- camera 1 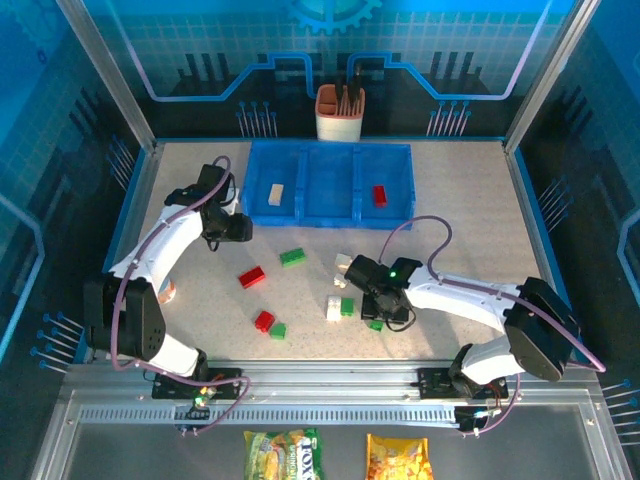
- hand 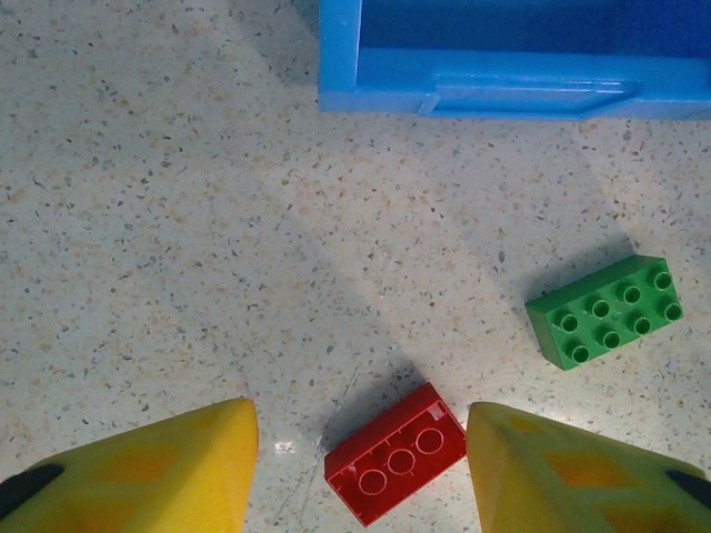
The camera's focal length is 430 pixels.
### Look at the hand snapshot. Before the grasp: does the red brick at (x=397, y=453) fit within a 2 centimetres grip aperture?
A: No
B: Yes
A

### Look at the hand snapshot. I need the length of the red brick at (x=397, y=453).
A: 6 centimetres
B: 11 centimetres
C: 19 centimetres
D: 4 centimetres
A

